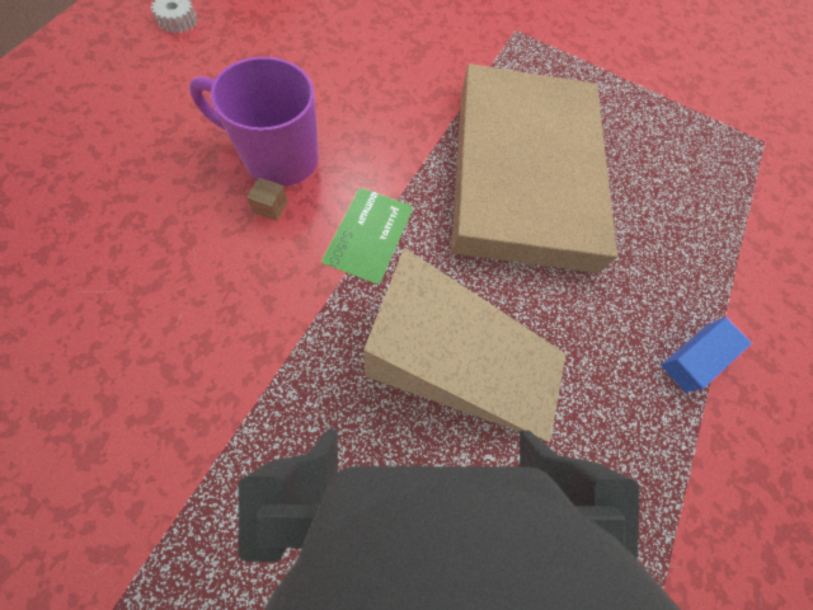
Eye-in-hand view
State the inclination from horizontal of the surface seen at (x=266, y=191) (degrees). 0 degrees
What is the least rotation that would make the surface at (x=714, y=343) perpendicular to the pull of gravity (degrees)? 0 degrees
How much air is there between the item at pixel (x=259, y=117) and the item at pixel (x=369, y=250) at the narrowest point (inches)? 2 inches
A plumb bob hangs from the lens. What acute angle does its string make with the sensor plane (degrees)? 68 degrees
